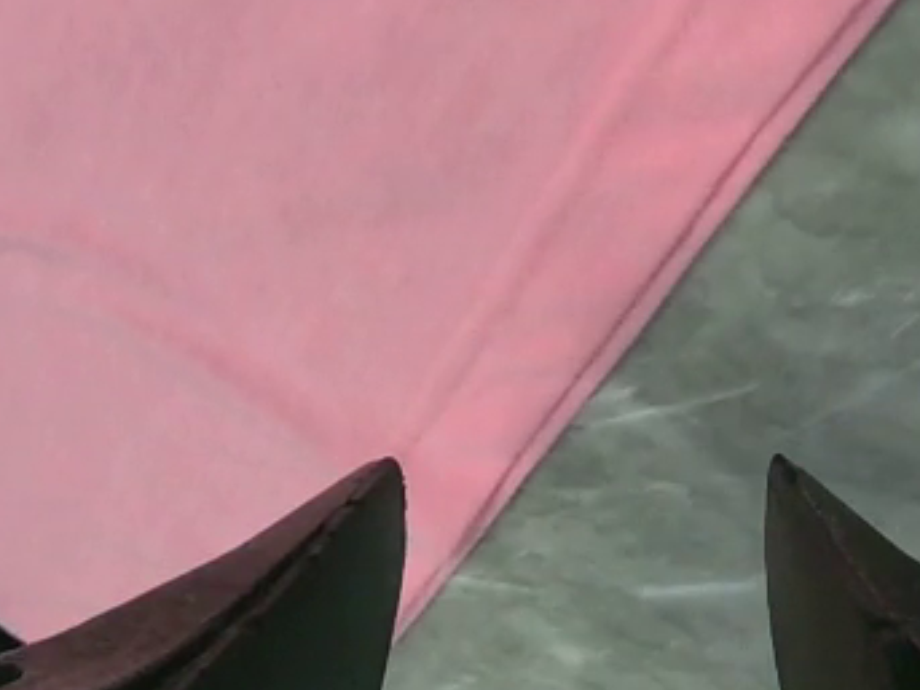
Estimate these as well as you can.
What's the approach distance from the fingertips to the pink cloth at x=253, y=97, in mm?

about 62 mm

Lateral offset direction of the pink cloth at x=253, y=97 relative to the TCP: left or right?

left

